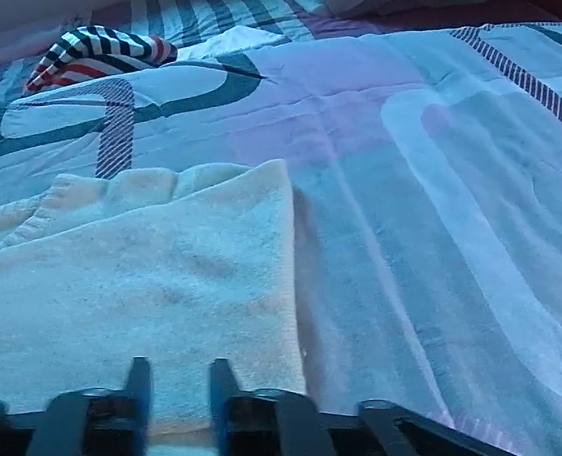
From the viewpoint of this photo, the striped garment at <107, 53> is 82.8cm away.
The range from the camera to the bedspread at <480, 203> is 26.3cm.
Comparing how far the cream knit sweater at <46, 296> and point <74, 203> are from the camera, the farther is point <74, 203>.
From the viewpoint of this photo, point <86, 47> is 82.6cm away.
